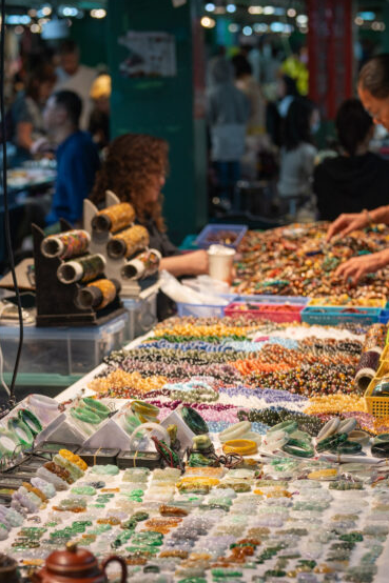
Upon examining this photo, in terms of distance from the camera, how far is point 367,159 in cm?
736

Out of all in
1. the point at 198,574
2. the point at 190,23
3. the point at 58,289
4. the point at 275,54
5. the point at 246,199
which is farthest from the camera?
the point at 275,54

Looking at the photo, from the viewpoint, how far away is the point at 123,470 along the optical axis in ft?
10.7

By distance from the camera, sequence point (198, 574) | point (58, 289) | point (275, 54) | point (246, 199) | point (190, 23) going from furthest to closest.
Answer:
1. point (275, 54)
2. point (246, 199)
3. point (190, 23)
4. point (58, 289)
5. point (198, 574)

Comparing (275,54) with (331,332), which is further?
(275,54)

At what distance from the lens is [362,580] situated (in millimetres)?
2495

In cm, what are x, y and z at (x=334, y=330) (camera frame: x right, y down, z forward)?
(58, 16, 490)

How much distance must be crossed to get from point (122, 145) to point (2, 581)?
3482 mm

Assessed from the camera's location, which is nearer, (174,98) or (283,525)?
(283,525)

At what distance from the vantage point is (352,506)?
9.71ft

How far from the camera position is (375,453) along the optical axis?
331 centimetres

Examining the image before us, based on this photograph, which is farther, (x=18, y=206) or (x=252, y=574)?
(x=18, y=206)

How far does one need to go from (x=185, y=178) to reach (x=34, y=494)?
6547 mm

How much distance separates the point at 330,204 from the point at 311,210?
3709mm

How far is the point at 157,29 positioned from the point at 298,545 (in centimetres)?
692

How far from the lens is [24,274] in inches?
203

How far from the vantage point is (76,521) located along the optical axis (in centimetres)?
288

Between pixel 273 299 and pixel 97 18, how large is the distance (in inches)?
648

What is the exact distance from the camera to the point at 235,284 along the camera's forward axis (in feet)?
19.2

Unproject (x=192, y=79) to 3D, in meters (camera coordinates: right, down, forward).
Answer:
(-0.02, -1.63, 9.18)

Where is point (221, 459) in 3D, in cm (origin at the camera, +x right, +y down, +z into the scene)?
(8, 48, 337)

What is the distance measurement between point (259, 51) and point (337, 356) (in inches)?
880

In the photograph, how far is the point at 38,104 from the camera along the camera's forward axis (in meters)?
13.4
